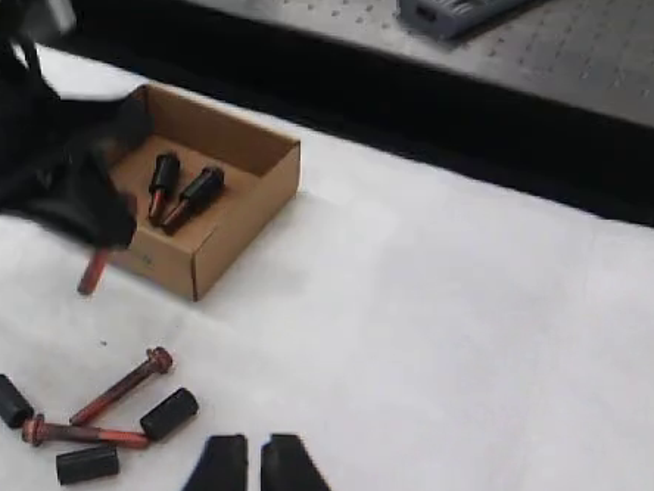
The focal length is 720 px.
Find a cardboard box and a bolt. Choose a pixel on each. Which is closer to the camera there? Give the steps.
Cardboard box: at (259, 159), depth ≈ 57.7 cm
Bolt: at (158, 361), depth ≈ 45.7 cm
Depths: 45.7 < 57.7
Closer to the camera: bolt
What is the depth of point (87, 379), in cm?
46.0
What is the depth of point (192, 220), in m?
0.55
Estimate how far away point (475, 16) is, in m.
0.63
